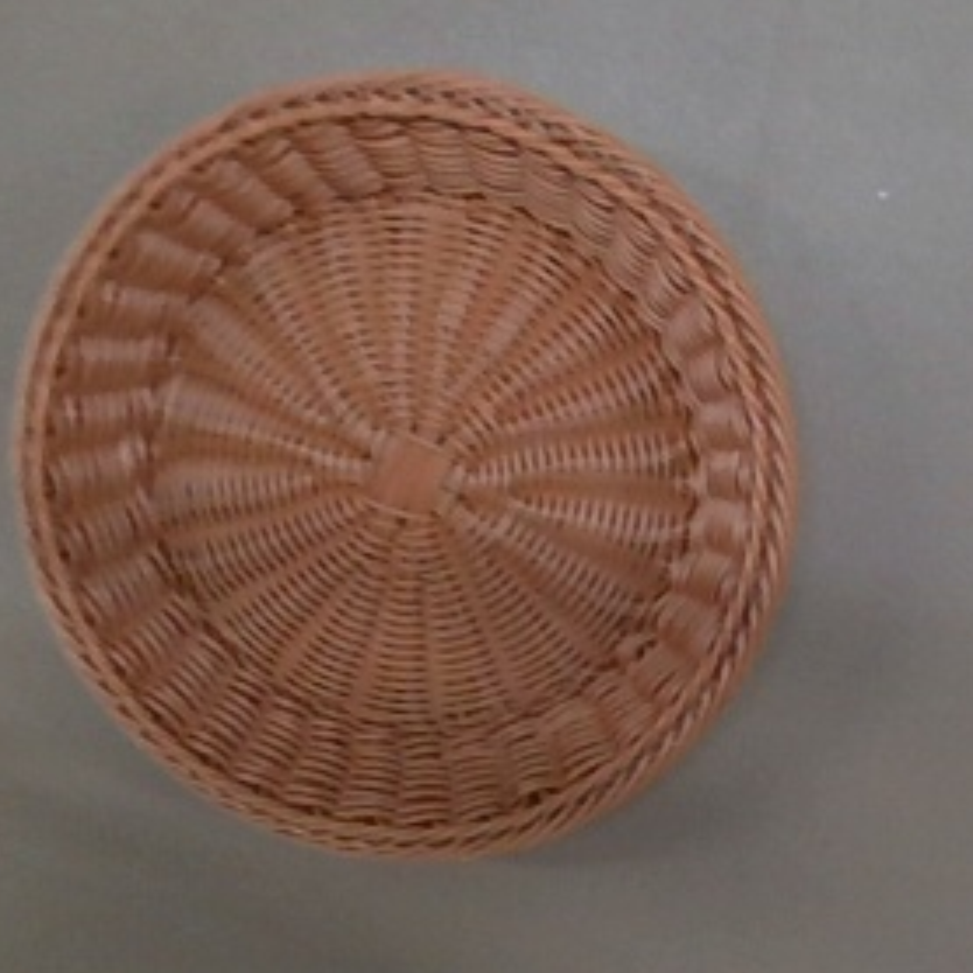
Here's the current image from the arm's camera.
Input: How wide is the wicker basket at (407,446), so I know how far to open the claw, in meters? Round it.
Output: 0.29 meters.
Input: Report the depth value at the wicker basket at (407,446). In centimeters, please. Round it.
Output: 54 centimeters.
